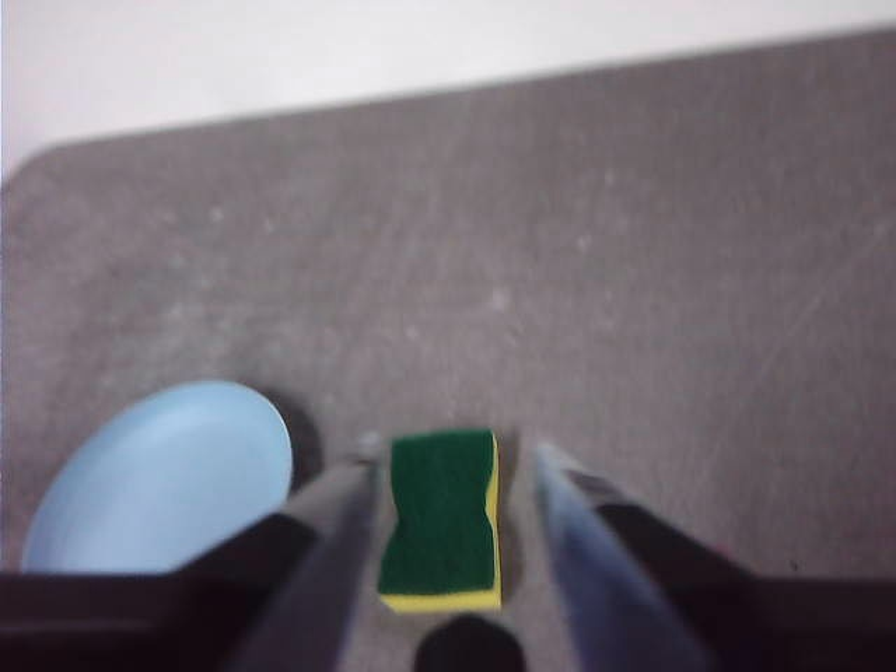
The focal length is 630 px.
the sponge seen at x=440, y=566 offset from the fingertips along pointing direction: 6.6 inches
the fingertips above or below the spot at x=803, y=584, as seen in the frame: above
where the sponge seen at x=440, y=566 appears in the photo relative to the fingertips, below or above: below
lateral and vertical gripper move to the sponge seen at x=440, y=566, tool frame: 0.4 inches to the left and 7.0 inches down
